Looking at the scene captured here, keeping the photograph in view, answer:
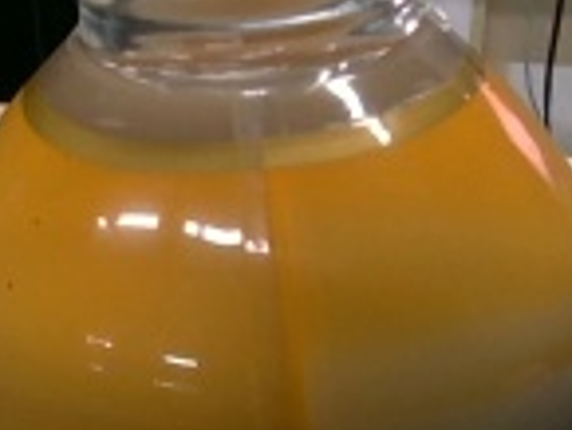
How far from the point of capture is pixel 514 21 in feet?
5.040

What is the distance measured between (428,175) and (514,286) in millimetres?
10

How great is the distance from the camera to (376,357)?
60 mm

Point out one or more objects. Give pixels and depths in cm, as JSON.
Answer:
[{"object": "bottle", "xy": [266, 341], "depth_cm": 5.8}]

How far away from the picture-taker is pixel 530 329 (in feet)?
0.215

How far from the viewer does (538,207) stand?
0.069 m

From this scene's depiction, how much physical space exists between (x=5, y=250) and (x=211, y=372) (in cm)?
2.0

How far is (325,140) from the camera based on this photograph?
0.064 metres

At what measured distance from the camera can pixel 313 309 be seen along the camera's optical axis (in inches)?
2.32

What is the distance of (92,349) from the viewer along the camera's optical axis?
5.9cm

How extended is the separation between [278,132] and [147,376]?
0.020 metres

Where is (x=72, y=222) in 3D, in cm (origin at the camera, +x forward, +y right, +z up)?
(6.3, -1.6, -0.1)

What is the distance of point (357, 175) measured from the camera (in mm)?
63

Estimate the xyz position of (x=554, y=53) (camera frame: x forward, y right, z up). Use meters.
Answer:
(1.507, 0.438, 0.264)
